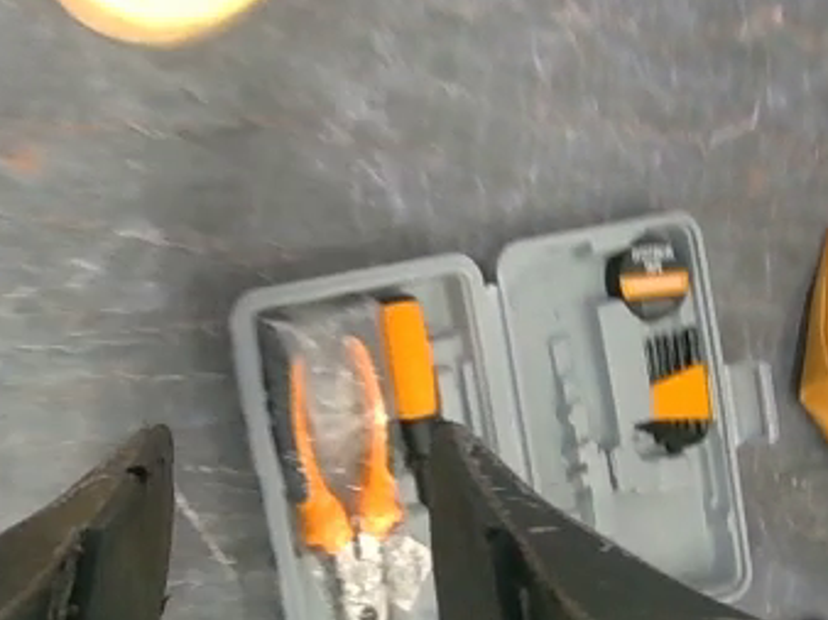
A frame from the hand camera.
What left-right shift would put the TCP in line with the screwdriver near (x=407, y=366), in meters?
Close to 0.046 m to the right.
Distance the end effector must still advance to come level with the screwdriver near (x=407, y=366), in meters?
Approx. 0.186 m.
